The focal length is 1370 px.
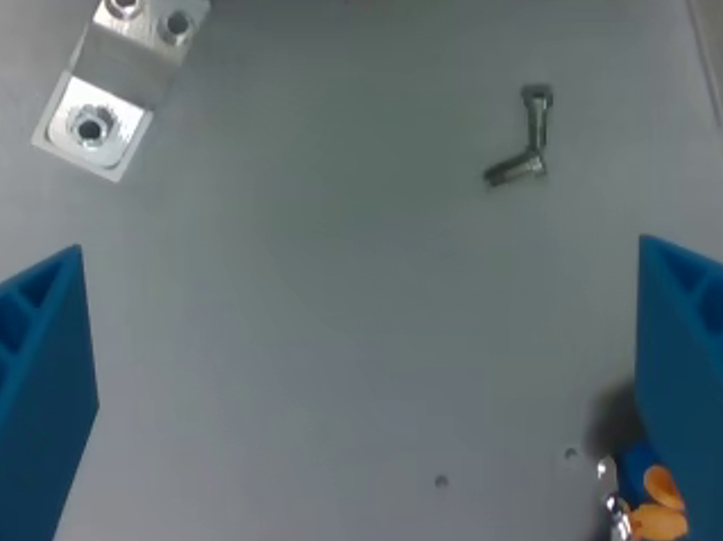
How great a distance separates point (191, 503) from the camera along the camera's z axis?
0.388 m

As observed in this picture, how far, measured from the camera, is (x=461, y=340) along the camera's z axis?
365 mm

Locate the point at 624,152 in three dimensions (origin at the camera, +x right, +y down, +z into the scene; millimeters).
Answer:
(65, -29, 340)

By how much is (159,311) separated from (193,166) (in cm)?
4.3

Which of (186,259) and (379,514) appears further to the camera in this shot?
(379,514)

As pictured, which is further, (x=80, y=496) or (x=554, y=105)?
(x=80, y=496)

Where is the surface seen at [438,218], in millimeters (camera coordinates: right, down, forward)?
(19, -13, 347)

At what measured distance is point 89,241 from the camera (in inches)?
13.62

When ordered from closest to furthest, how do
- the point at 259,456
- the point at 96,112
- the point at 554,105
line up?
the point at 96,112 < the point at 554,105 < the point at 259,456

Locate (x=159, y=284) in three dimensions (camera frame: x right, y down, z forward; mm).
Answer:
(-52, 3, 353)

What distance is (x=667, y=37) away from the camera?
1.067 ft

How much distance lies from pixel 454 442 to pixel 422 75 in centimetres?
10.8

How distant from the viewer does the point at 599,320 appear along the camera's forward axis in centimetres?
36.3

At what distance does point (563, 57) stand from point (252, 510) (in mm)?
155

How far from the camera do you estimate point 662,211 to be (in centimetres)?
34.8

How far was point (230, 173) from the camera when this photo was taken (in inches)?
13.31

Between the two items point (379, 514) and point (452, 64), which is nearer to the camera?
point (452, 64)

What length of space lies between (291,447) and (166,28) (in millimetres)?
137

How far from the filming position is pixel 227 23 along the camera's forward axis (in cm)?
31.9

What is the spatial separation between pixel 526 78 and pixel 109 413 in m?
0.143

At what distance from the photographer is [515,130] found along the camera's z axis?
1.102 ft

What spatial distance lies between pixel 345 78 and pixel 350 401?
0.094 meters

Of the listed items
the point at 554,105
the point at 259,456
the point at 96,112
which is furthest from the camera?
the point at 259,456
